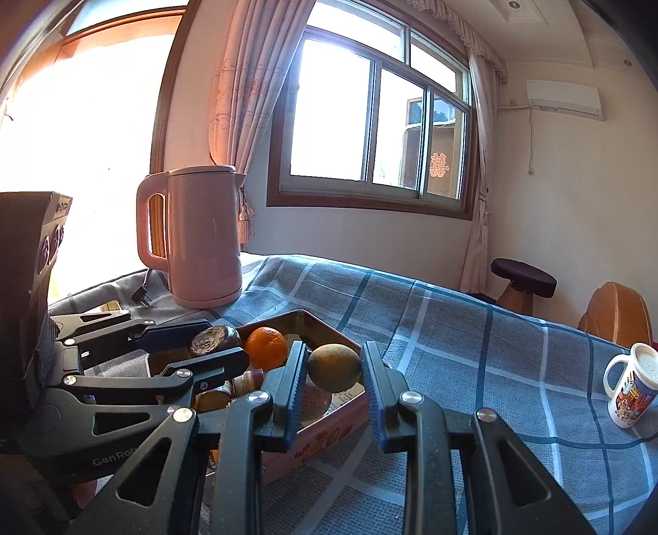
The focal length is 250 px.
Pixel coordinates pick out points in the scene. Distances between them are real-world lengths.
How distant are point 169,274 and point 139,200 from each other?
0.141 meters

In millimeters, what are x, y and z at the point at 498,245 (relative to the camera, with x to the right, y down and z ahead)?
(1616, -374, 2050)

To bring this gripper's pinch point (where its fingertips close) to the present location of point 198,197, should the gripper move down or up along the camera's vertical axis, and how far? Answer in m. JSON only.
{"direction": "up", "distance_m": 0.167}

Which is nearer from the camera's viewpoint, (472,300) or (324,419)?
(324,419)

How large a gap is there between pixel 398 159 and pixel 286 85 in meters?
0.916

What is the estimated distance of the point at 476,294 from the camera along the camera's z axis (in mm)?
2138

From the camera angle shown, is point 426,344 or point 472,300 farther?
point 472,300

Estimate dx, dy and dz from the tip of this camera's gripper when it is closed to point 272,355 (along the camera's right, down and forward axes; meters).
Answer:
(-0.064, 0.039, 0.124)

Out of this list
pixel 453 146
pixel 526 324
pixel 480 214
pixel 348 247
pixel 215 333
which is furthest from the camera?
pixel 480 214

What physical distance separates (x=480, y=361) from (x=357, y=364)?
10.09 inches

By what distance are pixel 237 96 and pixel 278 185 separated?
470 mm

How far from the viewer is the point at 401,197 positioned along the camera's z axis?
1606mm

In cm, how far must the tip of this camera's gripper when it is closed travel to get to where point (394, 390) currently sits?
5.0

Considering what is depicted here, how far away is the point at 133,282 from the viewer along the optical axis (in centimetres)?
37.5

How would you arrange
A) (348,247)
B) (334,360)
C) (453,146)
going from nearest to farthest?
(334,360), (348,247), (453,146)

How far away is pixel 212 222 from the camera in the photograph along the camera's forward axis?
35.8cm

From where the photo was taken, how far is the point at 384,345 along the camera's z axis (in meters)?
0.320

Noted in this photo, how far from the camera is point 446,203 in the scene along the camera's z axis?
1872mm

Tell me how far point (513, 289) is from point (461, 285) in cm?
64.5

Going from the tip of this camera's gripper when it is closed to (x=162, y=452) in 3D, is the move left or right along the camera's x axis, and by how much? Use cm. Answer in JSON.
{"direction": "left", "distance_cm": 5.2}

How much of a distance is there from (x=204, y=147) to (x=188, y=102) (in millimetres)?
237

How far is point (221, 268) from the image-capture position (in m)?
0.387

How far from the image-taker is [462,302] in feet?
1.134

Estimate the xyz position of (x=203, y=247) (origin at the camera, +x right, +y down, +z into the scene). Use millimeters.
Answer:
(-204, -58, 363)

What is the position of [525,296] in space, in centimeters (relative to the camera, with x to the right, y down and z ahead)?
(148.7, 10.2, 151.6)

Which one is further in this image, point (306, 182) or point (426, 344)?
point (306, 182)

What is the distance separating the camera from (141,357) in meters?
0.239
